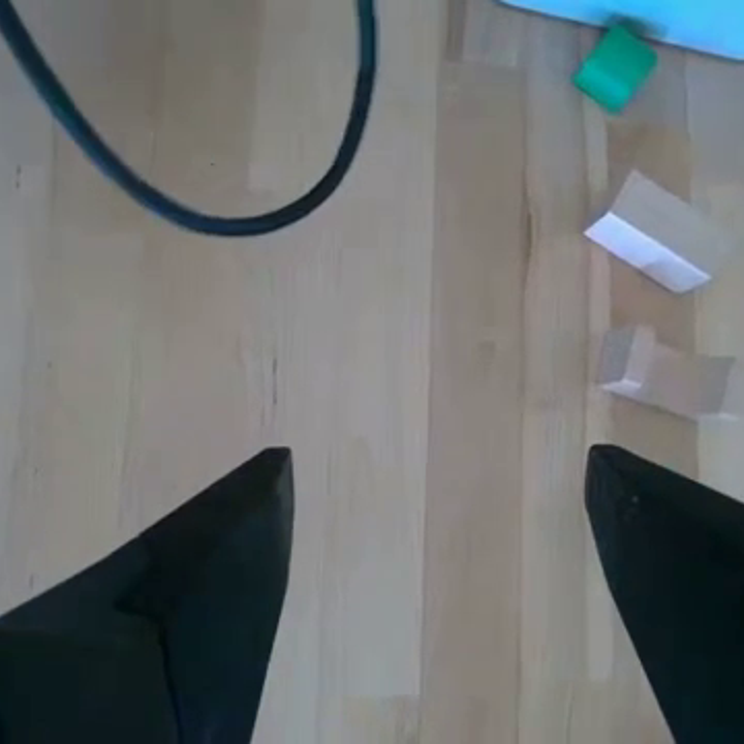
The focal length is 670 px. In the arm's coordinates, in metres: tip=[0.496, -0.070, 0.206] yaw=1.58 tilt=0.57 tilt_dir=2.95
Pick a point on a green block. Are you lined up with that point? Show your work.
Green block: pixel (612, 67)
Spot straight below the gripper: (336, 495)
Gap right in the picture ~ 0.141 m
Gap up in the picture ~ 0.223 m
Picture right, in the arm's axes = (cos(yaw), sin(yaw)) = (cos(1.58), sin(1.58)) = (-0.009, 1.000)
Picture up, in the arm's axes = (-sin(yaw), cos(yaw)) = (-1.000, -0.009)
Move = gap right * picture right + gap up * picture up = 0.141 * (-0.009, 1.000) + 0.223 * (-1.000, -0.009) = (-0.224, 0.139) m
Goal = tip + move = (0.496, -0.070) + (-0.224, 0.139) = (0.272, 0.069) m
Distance to move = sqrt((-0.224)**2 + 0.139**2) = 0.264 m
Lined up (within 0.02 m)? 0.264 >= 0.02, so no
